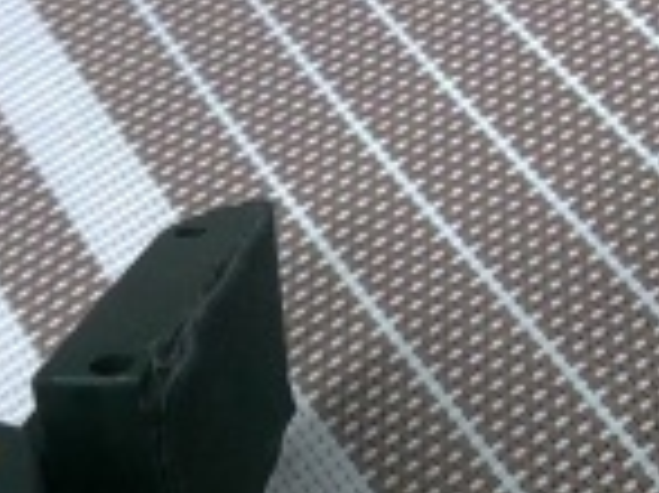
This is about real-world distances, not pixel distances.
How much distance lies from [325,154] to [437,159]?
0.71 inches

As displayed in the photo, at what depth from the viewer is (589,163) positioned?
147mm

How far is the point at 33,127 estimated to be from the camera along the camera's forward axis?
174 mm

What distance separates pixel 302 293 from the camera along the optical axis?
0.14 m

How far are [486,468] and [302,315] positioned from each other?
0.113ft

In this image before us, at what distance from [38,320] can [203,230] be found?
0.185ft

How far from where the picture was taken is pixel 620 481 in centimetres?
12.4

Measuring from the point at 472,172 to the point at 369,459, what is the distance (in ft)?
0.16

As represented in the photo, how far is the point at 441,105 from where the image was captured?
158mm

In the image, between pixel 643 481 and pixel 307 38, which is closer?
pixel 643 481

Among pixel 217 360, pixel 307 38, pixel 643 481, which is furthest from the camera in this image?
pixel 307 38

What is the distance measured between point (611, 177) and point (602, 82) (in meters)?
0.02

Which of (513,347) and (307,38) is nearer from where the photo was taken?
(513,347)

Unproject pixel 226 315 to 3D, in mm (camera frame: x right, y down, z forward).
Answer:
(-9, 7, 95)

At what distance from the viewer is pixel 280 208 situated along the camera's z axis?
0.512 feet

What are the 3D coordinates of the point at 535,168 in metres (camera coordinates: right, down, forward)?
(0.032, -0.012, 0.149)

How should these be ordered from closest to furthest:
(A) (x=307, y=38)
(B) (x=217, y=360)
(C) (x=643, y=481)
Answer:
(B) (x=217, y=360), (C) (x=643, y=481), (A) (x=307, y=38)

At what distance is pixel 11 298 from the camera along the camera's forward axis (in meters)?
0.16

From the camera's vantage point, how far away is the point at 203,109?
0.17 m

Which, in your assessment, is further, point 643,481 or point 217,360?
point 643,481

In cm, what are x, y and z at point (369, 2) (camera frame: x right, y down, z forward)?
(0.8, -4.2, 17.1)

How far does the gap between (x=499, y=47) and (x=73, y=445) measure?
106 mm

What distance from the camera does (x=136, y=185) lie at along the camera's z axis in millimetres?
163
